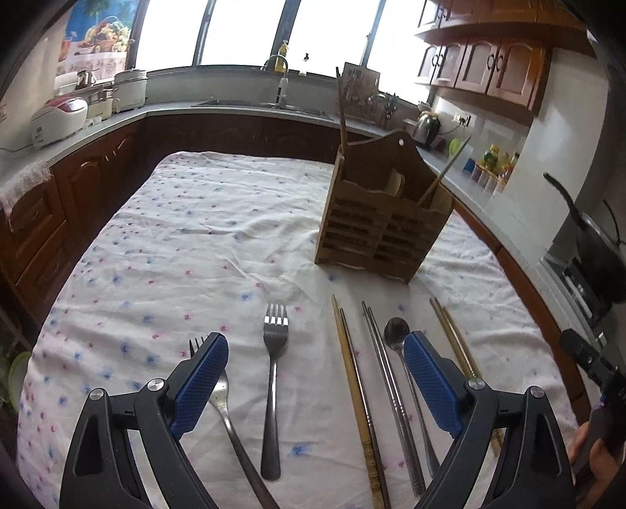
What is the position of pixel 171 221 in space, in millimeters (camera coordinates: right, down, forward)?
(-220, -71, 311)

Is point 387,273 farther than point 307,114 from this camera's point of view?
No

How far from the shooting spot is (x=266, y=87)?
4.438ft

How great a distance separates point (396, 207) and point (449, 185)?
2.133 ft

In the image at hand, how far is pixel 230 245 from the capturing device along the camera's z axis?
30.0 centimetres

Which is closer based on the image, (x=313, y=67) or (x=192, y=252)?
(x=192, y=252)

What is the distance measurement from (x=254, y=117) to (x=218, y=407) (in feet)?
4.17

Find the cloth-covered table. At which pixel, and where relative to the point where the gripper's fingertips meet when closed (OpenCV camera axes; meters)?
(188, 235), offset (-0.178, -0.080, 0.167)

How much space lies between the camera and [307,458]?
145mm

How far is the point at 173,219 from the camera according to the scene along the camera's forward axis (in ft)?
1.03

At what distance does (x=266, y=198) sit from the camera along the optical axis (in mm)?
414

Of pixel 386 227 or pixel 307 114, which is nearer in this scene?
pixel 386 227

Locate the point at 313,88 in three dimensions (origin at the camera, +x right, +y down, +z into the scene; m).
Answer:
(-0.023, -1.300, 1.388)

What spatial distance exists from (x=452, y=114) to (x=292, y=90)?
1.21 meters

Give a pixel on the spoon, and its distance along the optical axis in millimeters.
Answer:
(396,332), 244 millimeters

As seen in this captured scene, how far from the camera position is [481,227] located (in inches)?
23.04

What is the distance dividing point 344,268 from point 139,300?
0.26m

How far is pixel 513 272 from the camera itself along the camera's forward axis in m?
0.46

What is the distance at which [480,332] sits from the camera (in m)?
0.28
